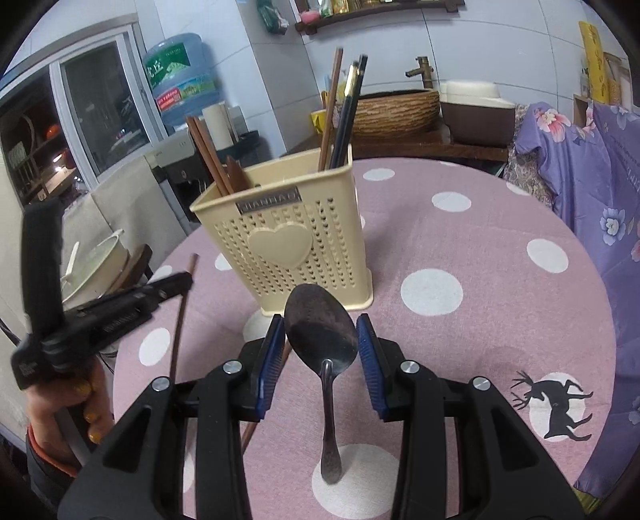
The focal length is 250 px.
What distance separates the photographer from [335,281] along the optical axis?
236mm

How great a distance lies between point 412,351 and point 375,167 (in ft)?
1.511

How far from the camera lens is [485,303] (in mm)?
215

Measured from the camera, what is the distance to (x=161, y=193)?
91.9 centimetres

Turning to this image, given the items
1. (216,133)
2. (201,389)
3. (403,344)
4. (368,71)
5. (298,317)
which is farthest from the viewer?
(368,71)

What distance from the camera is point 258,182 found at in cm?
23.8

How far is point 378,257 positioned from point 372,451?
0.752 ft

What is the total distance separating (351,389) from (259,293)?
0.461 feet

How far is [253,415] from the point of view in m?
0.064

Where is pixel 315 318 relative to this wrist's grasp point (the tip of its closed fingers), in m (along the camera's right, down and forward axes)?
(-0.004, -0.009, -0.016)

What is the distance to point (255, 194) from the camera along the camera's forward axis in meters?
0.176

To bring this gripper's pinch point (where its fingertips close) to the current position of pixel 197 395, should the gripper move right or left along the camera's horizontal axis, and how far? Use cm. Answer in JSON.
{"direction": "left", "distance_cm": 4.2}

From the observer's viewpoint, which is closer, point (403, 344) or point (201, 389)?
point (201, 389)

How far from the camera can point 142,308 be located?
120mm

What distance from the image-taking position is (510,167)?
51.4cm

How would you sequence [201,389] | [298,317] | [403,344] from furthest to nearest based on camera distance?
[403,344], [298,317], [201,389]

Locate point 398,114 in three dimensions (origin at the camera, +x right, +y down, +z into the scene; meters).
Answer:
(0.235, -0.435, 0.626)

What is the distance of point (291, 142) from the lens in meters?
0.929

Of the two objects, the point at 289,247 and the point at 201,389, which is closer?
the point at 201,389

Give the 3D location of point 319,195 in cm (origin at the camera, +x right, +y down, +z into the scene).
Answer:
(-0.1, -4.5, 17.3)

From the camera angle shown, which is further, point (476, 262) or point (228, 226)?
point (476, 262)

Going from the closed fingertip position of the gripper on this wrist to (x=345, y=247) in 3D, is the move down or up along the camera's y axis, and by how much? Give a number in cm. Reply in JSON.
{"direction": "up", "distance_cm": 4.6}

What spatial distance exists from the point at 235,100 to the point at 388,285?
98.2cm

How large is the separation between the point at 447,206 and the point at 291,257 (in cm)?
28.5

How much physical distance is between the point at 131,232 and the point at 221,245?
92.9cm

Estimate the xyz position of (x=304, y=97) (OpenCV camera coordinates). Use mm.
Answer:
(-74, -737, 947)

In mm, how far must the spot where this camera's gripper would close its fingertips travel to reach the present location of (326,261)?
96
